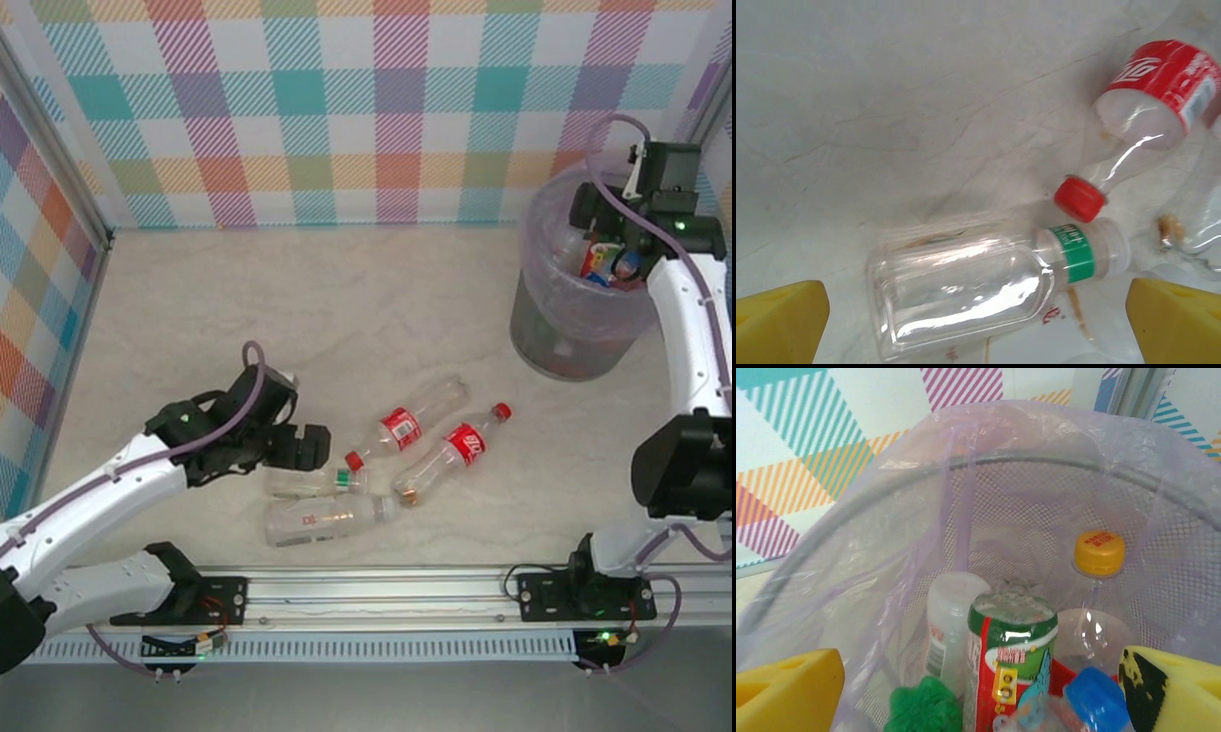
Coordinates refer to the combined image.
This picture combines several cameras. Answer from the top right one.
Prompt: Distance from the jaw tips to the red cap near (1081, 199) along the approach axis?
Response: 9.4 centimetres.

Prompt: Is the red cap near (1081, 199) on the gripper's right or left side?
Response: Right.

